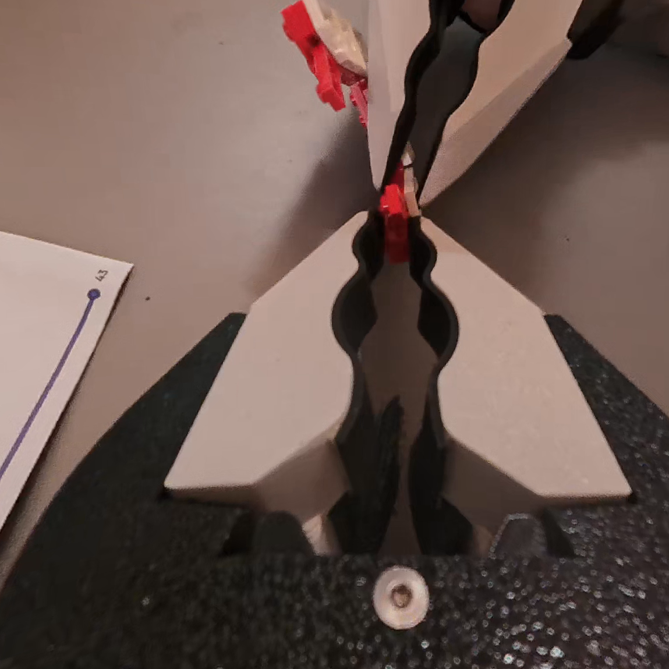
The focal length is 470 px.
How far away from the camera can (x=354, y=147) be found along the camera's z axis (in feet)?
0.59

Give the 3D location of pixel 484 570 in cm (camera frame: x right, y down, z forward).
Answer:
(1.7, 2.6, 5.4)

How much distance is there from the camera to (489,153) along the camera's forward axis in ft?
0.63

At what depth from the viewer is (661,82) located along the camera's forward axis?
0.761 ft

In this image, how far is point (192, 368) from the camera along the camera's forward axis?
0.289ft

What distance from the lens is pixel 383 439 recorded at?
0.15 meters

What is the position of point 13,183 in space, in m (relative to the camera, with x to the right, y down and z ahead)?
(-0.098, -0.049, 0.156)

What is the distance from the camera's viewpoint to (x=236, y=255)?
0.16 m

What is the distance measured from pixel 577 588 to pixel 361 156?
0.16 meters

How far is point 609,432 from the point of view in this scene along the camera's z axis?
0.07 metres

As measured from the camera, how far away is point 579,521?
60mm

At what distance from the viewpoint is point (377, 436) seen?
150 mm

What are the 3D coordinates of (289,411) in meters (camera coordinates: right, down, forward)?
(-0.006, 0.011, 0.079)

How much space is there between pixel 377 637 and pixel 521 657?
1.4 centimetres
